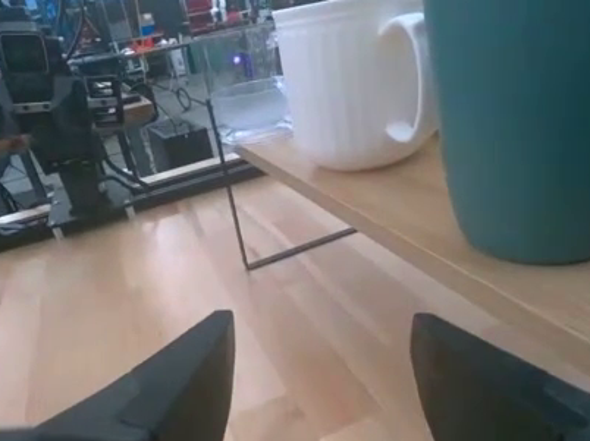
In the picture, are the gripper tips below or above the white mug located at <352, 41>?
below
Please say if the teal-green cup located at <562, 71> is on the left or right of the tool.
right
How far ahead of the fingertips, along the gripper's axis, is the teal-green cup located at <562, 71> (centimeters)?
4.3
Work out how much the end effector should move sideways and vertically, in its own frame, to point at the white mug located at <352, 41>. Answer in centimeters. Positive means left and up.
[-2.4, 7.6]
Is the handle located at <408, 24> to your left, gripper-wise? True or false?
false
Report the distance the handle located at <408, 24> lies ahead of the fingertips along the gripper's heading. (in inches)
5.5
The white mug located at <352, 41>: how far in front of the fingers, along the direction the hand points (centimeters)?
16.3
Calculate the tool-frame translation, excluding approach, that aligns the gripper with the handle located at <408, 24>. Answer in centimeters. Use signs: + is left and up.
[-4.5, 8.2]
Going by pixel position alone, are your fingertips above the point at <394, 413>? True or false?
true
